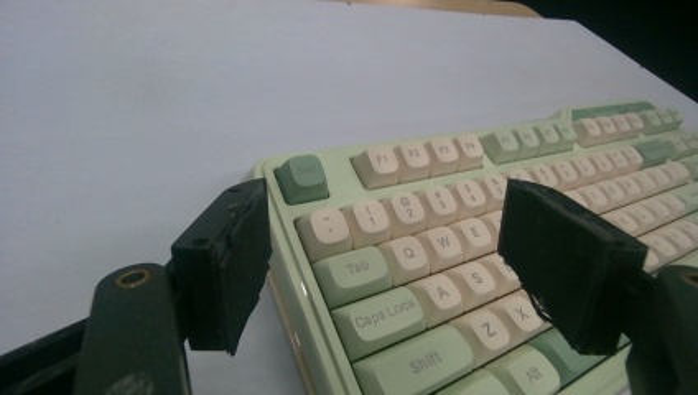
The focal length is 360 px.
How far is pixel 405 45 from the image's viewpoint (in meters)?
0.34

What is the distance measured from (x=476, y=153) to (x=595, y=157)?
9.2 cm

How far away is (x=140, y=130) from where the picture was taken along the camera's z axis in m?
0.19

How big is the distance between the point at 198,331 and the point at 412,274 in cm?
8.8

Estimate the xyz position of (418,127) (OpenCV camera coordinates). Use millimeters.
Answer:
(50, -51, 259)

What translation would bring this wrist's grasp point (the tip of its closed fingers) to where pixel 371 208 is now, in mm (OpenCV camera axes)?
(-1, 2, 35)

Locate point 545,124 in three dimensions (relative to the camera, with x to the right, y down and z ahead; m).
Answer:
(0.125, -0.047, 0.227)

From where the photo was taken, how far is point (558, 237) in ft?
0.26

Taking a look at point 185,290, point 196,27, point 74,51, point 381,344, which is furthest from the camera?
point 196,27

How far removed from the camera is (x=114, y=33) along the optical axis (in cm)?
23.8

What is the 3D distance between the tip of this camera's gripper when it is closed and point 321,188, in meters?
0.04

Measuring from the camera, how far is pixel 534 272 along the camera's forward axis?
0.290 feet

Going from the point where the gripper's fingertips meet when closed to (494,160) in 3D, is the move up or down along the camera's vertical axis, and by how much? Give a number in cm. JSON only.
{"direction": "up", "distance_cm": 2.3}

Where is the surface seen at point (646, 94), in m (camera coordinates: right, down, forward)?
(0.357, -0.124, 0.426)

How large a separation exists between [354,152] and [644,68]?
0.59 m

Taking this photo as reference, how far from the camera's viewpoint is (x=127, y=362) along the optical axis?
48 millimetres

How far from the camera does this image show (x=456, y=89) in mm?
310

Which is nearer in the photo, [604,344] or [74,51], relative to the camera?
[604,344]

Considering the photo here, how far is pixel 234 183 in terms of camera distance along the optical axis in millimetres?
184

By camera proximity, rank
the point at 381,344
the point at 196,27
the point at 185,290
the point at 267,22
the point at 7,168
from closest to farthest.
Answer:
the point at 185,290, the point at 381,344, the point at 7,168, the point at 196,27, the point at 267,22

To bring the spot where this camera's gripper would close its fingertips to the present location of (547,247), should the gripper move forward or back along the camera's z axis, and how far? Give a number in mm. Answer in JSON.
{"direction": "back", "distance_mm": 28}

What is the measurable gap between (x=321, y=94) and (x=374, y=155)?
0.11m

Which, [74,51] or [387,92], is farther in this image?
[387,92]

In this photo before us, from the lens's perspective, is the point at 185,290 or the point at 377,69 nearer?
the point at 185,290

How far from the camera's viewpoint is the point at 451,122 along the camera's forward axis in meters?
0.28

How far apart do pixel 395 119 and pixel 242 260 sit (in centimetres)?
20.1

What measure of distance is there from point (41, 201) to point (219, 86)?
0.389 ft
